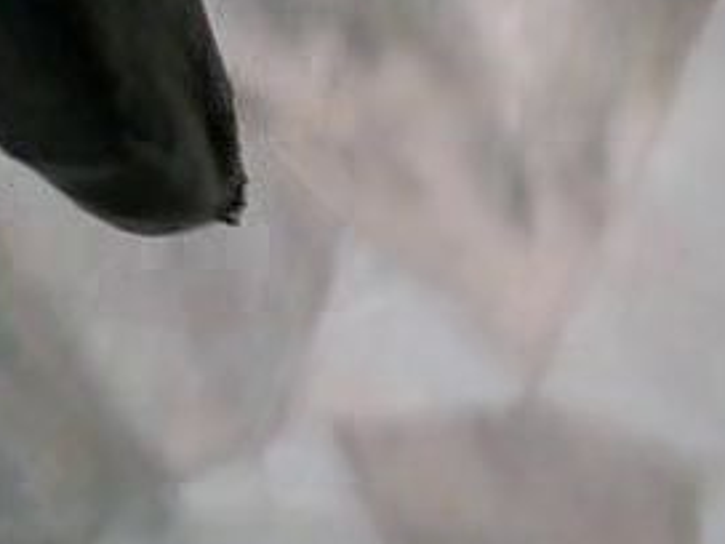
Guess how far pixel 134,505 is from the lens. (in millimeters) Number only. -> 894
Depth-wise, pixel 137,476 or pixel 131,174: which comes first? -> pixel 131,174
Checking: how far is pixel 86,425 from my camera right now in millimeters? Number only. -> 875
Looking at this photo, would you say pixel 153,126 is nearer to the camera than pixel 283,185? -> yep
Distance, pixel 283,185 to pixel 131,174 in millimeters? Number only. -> 648
